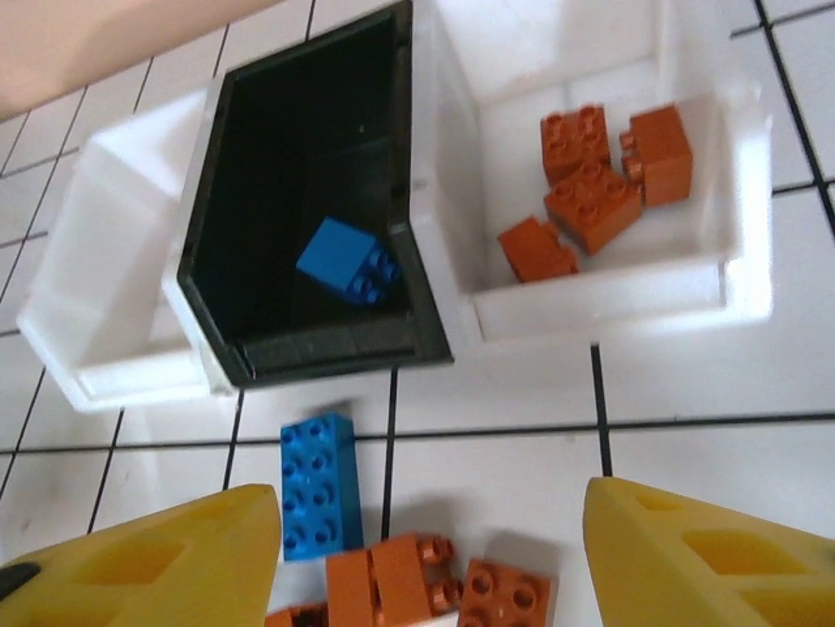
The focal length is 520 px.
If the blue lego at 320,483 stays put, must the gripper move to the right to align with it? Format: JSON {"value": false}
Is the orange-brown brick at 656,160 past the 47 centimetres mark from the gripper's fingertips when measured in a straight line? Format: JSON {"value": false}
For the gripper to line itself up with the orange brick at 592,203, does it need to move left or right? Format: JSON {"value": "right"}
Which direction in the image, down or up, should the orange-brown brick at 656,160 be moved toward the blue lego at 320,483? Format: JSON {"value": "down"}
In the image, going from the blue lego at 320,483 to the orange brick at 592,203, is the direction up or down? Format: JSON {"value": "up"}
